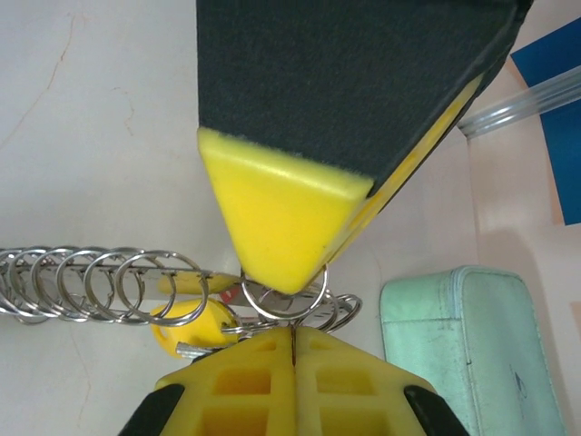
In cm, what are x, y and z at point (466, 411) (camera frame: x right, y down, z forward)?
(15.5, 16.9, 30.8)

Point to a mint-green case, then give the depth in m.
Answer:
[472,355], 0.325 m

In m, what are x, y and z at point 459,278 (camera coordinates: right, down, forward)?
(0.166, 0.059, 0.345)

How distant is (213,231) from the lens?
274mm

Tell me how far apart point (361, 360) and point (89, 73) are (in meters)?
0.257

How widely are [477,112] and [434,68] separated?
0.827m

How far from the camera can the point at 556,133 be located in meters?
0.663

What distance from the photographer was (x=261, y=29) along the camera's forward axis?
6.2 cm

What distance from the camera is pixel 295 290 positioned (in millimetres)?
84

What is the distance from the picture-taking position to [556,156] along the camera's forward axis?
645mm

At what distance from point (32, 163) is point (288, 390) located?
0.698ft

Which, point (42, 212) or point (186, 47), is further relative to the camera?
point (186, 47)

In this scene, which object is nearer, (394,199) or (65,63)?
(65,63)

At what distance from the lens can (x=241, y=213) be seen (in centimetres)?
7.3

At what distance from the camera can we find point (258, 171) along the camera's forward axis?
6.4cm

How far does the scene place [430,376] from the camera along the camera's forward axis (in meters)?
0.334

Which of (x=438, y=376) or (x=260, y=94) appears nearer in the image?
(x=260, y=94)

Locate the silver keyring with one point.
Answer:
(283, 294)

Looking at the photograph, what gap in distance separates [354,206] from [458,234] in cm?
60.4
